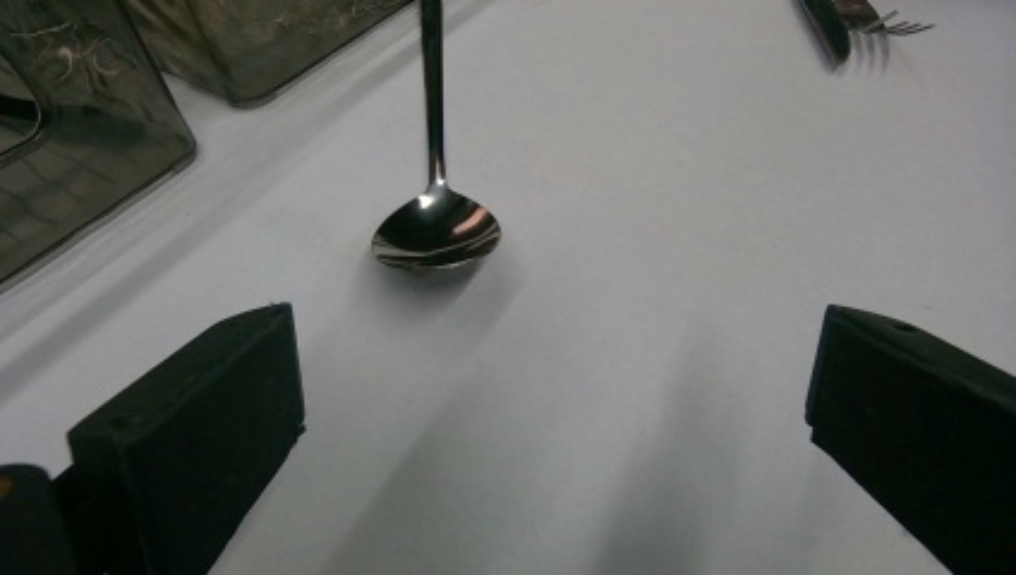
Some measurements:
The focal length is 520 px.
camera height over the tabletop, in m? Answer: It's 0.124 meters up.
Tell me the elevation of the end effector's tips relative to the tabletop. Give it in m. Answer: The tips are 0.029 meters up.
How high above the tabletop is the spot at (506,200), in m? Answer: Its height is 0.000 meters.
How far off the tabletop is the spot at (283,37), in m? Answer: Its height is 0.020 meters.
